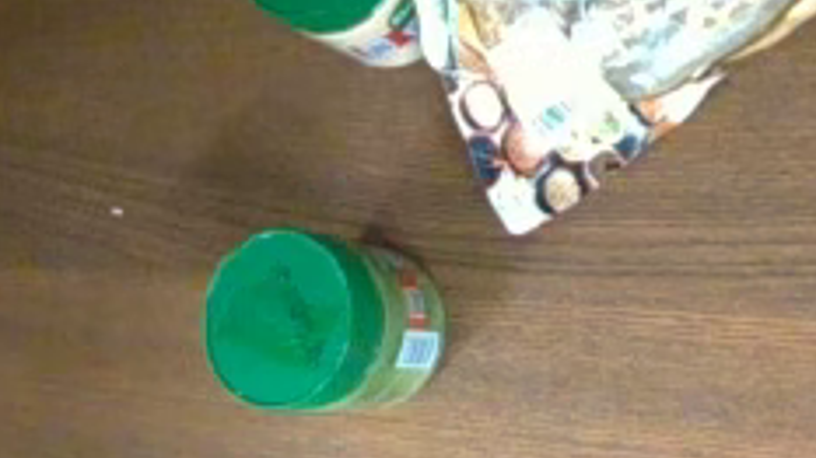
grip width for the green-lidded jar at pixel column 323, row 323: 6.3 centimeters
